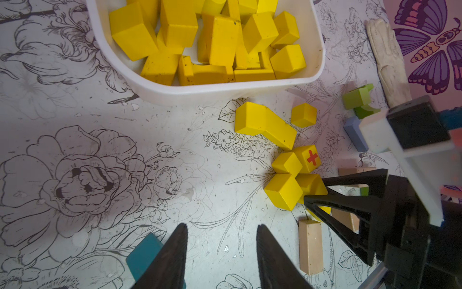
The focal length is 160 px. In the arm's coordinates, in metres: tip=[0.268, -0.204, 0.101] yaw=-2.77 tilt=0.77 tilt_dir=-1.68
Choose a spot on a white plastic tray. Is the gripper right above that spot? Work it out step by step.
White plastic tray: at (212, 90)
Where the gripper would land: (188, 207)
Gap right in the image ≈ 0.001 m
Gap up in the image ≈ 0.096 m
Image right, in the arm's axes = (cos(yaw), sin(yaw)) = (cos(-2.77), sin(-2.77)) = (-0.932, -0.363)
Image up, in the arm's axes = (-sin(yaw), cos(yaw)) = (0.363, -0.932)
Move = gap right × image right + gap up × image up = 0.001 × (-0.932, -0.363) + 0.096 × (0.363, -0.932) = (0.034, -0.090) m
New position = tip + move = (0.268, -0.204) + (0.034, -0.090) = (0.302, -0.294) m
Length of the move = √(0.034² + (-0.090)²) = 0.096 m
Lined up (within 0.02 m)? 0.096 ≥ 0.02, so no
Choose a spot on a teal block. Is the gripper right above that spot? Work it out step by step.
Teal block: at (143, 252)
Where the gripper would land: (188, 207)
Gap right in the image ≈ -0.042 m
Gap up in the image ≈ -0.033 m
Image right, in the arm's axes = (cos(yaw), sin(yaw)) = (cos(-2.77), sin(-2.77)) = (-0.932, -0.363)
Image up, in the arm's axes = (-sin(yaw), cos(yaw)) = (0.363, -0.932)
Move = gap right × image right + gap up × image up = -0.042 × (-0.932, -0.363) + (-0.033) × (0.363, -0.932) = (0.027, 0.046) m
New position = tip + move = (0.268, -0.204) + (0.027, 0.046) = (0.295, -0.158) m
Length of the move = √(0.027² + 0.046²) = 0.053 m
Lined up (within 0.02 m)? 0.053 ≥ 0.02, so no
